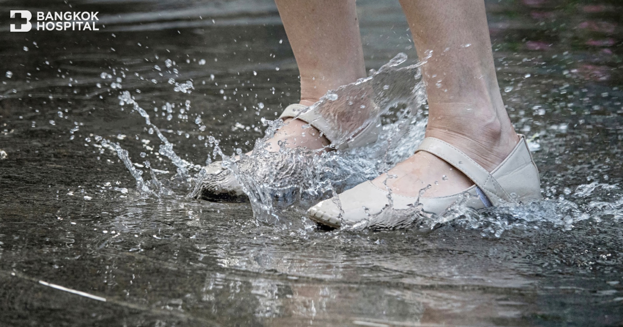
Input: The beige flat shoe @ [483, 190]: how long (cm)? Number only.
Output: 23.4
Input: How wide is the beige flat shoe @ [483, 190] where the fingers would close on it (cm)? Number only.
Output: 7.9
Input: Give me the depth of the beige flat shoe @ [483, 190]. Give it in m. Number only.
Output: 1.004
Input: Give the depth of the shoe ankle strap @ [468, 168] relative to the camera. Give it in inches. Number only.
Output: 39.3
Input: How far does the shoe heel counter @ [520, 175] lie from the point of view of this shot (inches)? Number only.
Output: 40.3
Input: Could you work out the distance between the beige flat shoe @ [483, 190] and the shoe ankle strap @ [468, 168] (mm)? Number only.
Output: 28
